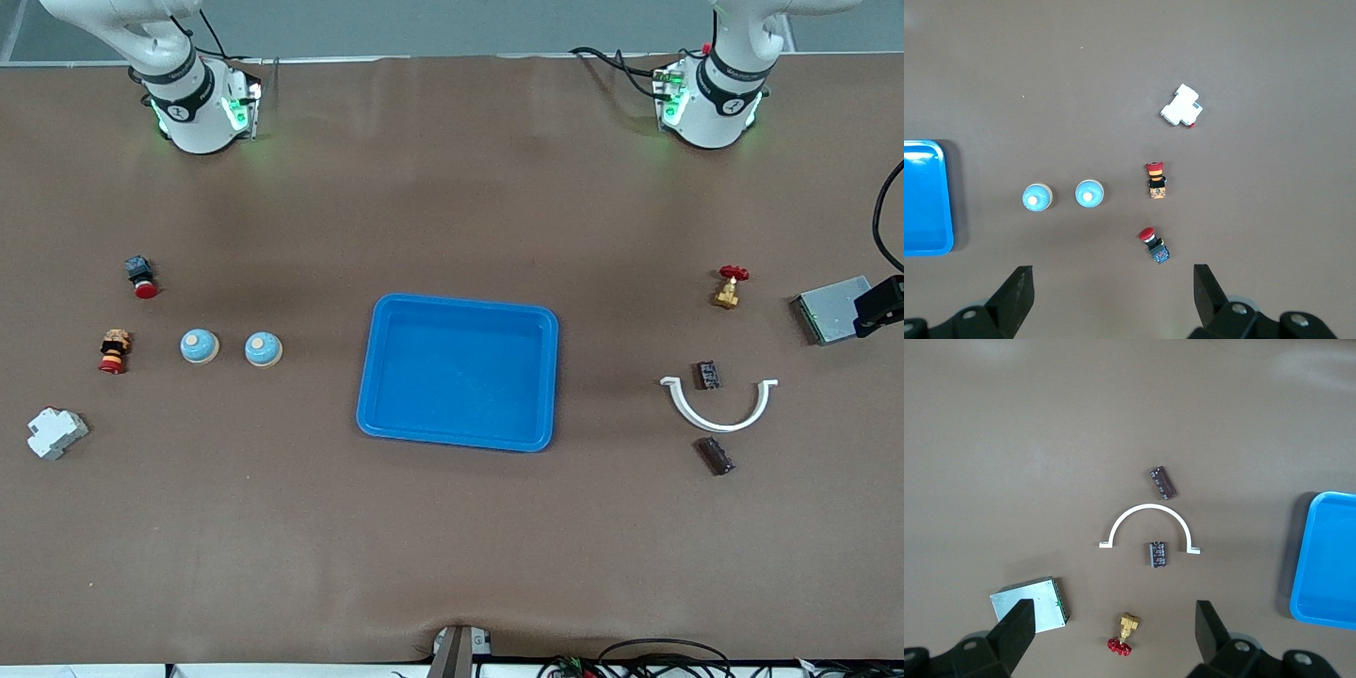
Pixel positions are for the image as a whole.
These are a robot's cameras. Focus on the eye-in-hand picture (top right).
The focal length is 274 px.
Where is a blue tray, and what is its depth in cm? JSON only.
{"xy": [925, 199], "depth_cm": 63.2}
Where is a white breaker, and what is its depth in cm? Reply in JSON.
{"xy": [1180, 105], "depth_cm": 56.6}
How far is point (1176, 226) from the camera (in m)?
0.632
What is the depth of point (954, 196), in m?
0.633
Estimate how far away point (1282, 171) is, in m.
0.611
